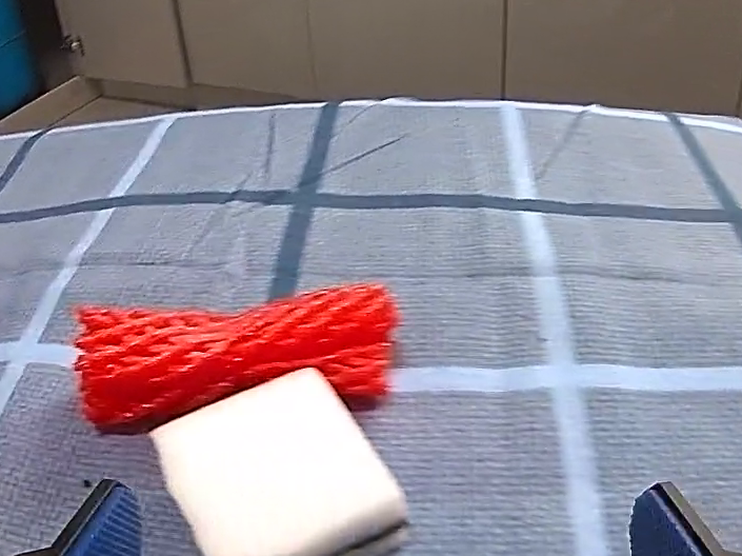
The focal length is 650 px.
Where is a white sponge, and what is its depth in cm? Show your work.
Pixel: (282, 491)
Endpoints: (191, 533), (372, 444)
Span in pixels = √((372 − 191)² + (533 − 444)²) = 202 px
True span ≈ 5.4 cm
Distance from the camera = focal length × true span ÷ span in pixels = 650 × 5.4 ÷ 202 = 17.4 cm
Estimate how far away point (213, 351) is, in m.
0.204
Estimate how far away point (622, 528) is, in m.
0.177
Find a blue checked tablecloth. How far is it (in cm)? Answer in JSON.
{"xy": [593, 275], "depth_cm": 25.9}
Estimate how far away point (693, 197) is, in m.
0.301
